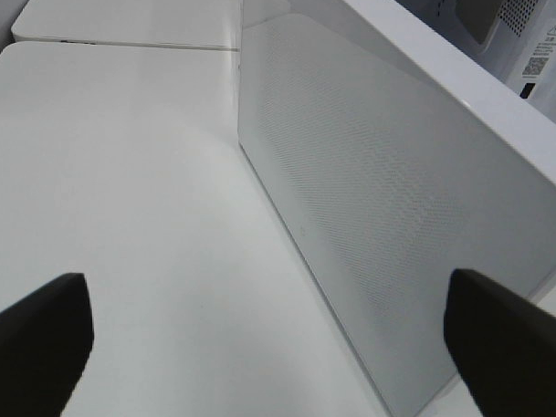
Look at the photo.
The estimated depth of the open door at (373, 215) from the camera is 291 mm.
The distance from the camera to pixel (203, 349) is 373 mm.
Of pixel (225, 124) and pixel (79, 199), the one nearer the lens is pixel (79, 199).
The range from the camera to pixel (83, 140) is 521 mm.
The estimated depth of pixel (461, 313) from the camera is 115 mm.
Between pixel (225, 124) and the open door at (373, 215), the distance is 317 mm.
